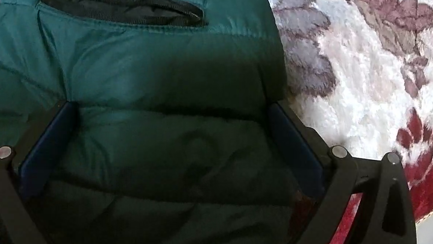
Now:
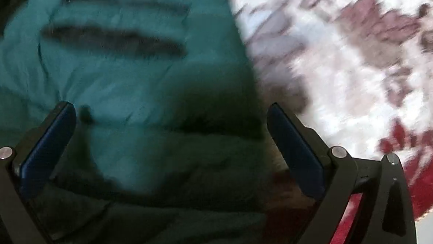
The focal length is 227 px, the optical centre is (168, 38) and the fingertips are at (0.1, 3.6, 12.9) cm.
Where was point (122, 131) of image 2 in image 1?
[135, 116]
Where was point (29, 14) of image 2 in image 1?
out of view
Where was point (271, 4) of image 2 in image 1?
out of view
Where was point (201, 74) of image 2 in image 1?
[224, 46]
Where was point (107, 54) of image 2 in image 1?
[115, 24]
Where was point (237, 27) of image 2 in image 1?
out of view
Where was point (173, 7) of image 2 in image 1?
out of view
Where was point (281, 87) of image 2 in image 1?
[306, 65]
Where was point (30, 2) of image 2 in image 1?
out of view
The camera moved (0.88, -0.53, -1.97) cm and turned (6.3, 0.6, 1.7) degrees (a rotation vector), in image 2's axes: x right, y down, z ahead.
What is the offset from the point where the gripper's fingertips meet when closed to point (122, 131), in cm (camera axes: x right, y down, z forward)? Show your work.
Match in image 1: (135, 116)
Lens distortion: too large to triangulate
Estimated depth ~ 11.5 cm
Right of the camera ~ -2.5 cm
Down from the camera ~ 5.1 cm
From the fingertips = (right, down, depth) - fingertips = (-2.5, 5.1, 11.5) - (0.1, 3.6, 12.9) = (-2.6, 1.5, -1.4) cm
If I closed now, would that point be between the fingertips? maybe
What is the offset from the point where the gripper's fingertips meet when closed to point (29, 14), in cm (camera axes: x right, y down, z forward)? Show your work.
Match in image 1: out of view, so can't triangulate
Estimated depth ~ 18.3 cm
Right of the camera ~ -13.1 cm
Down from the camera ~ -2.2 cm
From the fingertips = (right, down, depth) - fingertips = (-13.1, -2.2, 18.3) - (0.1, 3.6, 12.9) = (-13.2, -5.8, 5.4) cm
If I closed now, would that point be between the fingertips? no
